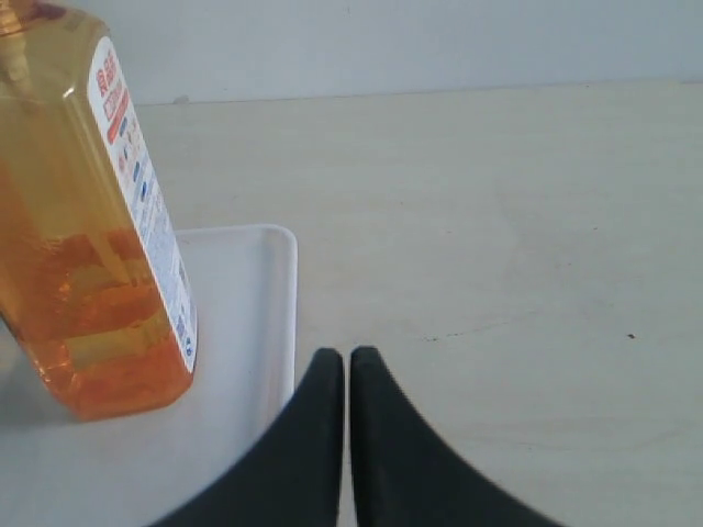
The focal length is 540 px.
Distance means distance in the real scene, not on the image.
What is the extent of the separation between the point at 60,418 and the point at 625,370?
1.073ft

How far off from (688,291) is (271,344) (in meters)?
0.280

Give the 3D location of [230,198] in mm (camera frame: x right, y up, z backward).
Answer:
(-110, 42, -499)

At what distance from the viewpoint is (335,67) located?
0.654 metres

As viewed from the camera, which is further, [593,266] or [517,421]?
[593,266]

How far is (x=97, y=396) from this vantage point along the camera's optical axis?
0.978 feet

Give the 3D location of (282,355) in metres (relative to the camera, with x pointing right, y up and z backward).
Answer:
(-0.042, -0.070, -0.341)

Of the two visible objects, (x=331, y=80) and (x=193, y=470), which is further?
(x=331, y=80)

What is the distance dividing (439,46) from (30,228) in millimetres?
524

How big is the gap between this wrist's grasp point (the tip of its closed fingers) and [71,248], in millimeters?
170

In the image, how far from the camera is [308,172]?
0.528 m

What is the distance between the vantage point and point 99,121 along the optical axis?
21.3 centimetres

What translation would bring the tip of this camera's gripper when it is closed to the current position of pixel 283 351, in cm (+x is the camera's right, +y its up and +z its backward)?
(-4.1, -3.7, -22.2)

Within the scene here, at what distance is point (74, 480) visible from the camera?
0.283 m

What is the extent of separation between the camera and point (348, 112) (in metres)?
0.641

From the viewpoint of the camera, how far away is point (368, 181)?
50.9cm

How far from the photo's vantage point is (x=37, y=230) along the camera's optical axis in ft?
0.745

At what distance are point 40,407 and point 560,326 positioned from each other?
0.321 metres

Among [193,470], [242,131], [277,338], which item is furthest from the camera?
[242,131]

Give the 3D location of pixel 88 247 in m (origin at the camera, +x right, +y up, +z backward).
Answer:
(-0.114, -0.002, -0.238)

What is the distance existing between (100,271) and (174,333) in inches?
2.32

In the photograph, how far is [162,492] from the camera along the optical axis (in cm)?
27.4

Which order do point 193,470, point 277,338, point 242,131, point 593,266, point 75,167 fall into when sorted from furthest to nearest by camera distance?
point 242,131 → point 593,266 → point 277,338 → point 193,470 → point 75,167

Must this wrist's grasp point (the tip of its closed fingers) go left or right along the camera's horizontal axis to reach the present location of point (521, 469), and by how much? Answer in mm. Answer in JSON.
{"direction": "right", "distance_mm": 86}

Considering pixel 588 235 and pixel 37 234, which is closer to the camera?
pixel 37 234

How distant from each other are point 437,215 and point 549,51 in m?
0.313

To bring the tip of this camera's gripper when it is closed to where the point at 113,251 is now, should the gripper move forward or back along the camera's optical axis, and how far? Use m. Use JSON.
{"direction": "forward", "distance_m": 0.123}
